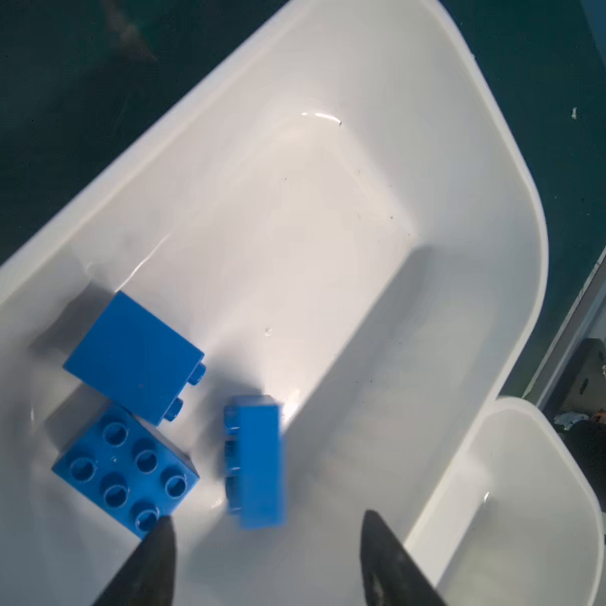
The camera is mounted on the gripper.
**Question:** Straight-line distance, gripper fingertips to the blue studded plastic brick at (x=133, y=358)?
**Answer:** 6.9 cm.

